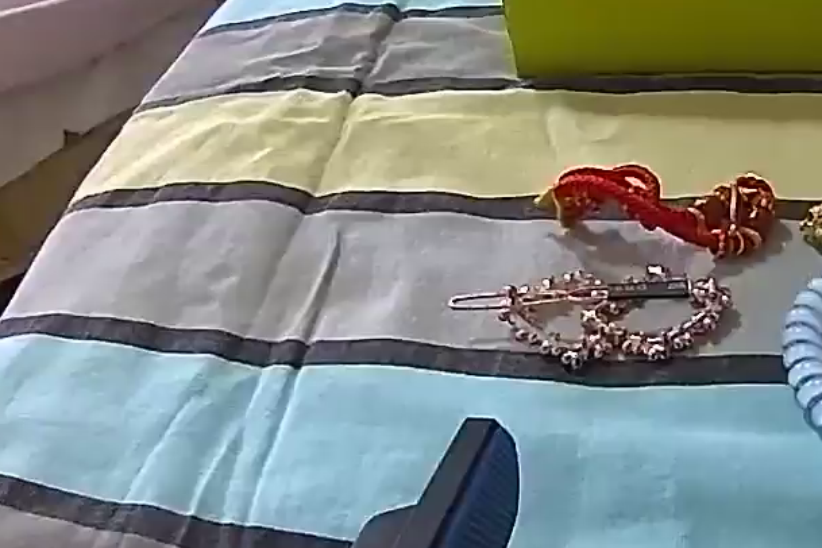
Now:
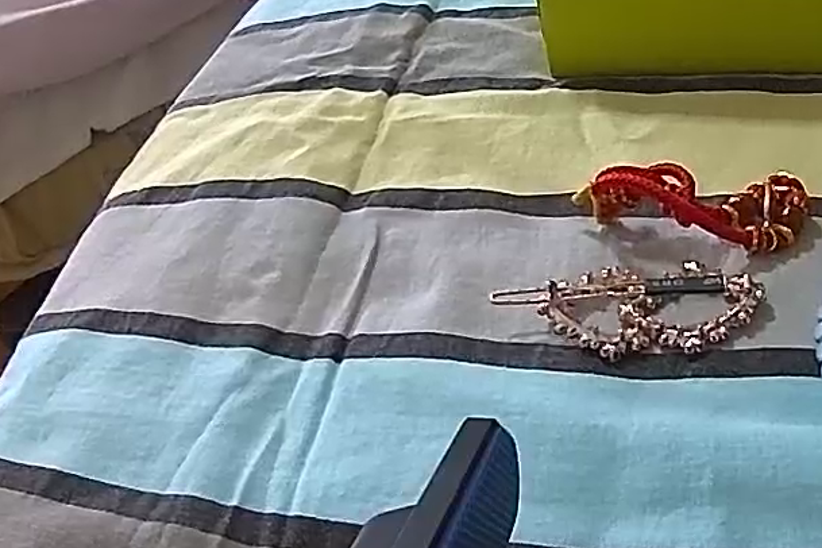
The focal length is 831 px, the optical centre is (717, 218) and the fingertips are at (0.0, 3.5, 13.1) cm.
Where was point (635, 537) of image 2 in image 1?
out of view
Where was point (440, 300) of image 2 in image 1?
[400, 305]
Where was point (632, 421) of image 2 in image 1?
[593, 430]
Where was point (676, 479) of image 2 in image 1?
[638, 491]
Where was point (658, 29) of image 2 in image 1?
[626, 27]
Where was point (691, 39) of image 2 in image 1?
[660, 38]
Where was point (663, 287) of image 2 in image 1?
[627, 292]
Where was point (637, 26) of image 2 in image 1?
[606, 25]
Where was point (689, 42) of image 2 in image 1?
[657, 41]
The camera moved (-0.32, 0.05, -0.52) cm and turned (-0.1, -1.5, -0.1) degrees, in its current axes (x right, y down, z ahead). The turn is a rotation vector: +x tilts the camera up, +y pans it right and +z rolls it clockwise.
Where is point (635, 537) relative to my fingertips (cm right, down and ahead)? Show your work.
Same point in image 1: out of view, so can't triangulate
Depth by eye: about 15.0 cm
Right of the camera: about -1.6 cm
Down from the camera: about 6.1 cm
From the fingertips = (right, down, depth) - fingertips = (-1.6, 6.1, 15.0) - (0.0, 3.5, 13.1) = (-1.6, 2.6, 1.9) cm
Is that point where the fingertips would close? no
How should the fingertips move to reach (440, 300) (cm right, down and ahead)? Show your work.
Same point in image 1: (400, 305)
Lens distortion: too large to triangulate
Depth by eye: about 19.4 cm
Right of the camera: about -6.8 cm
Down from the camera: about 2.0 cm
From the fingertips = (right, down, depth) - fingertips = (-6.8, 2.0, 19.4) - (0.0, 3.5, 13.1) = (-6.8, -1.5, 6.3) cm
Is that point where the fingertips would close? no
